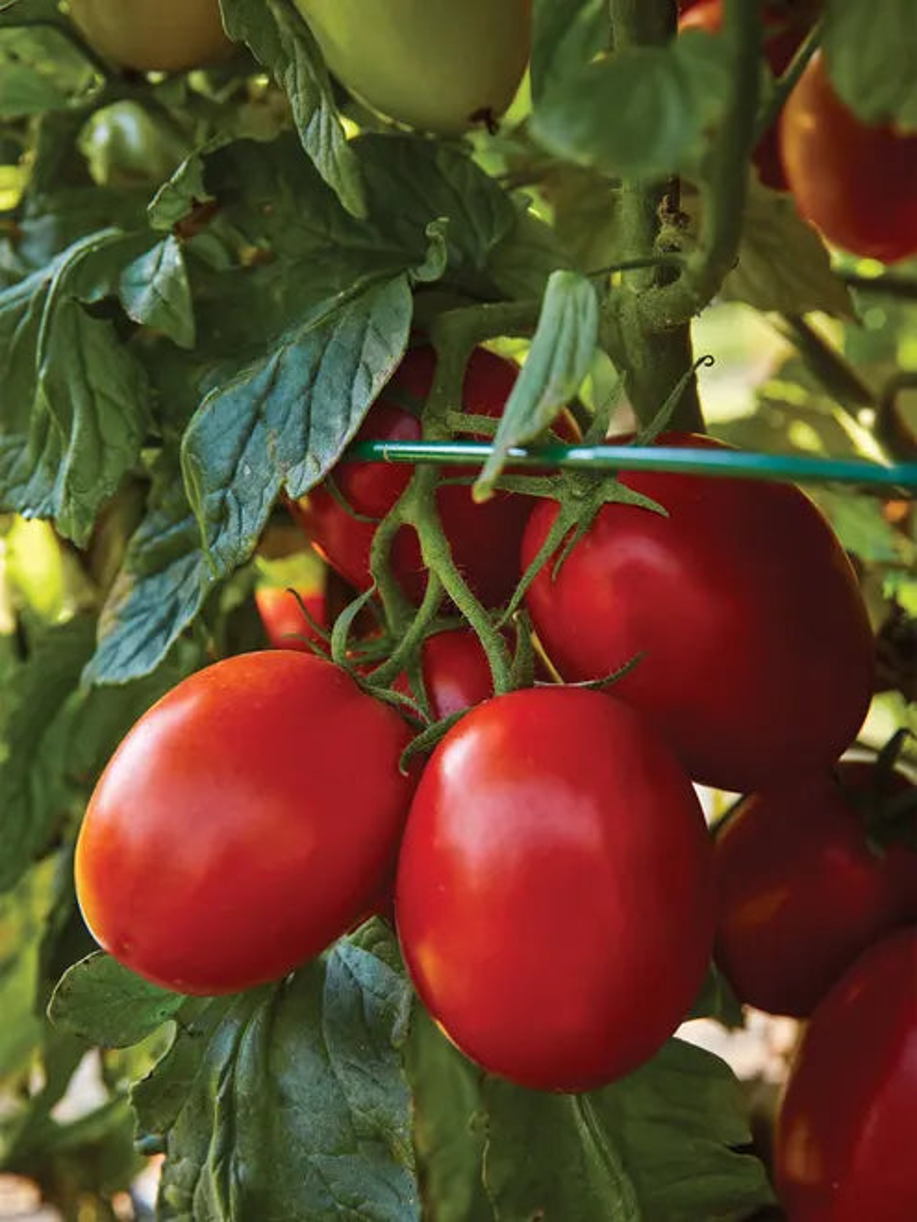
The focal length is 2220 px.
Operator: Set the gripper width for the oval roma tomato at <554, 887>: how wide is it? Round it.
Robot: 6 centimeters
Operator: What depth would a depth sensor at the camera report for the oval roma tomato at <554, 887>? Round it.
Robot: 39 centimeters
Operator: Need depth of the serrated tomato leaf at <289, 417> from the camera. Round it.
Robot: 46 centimeters
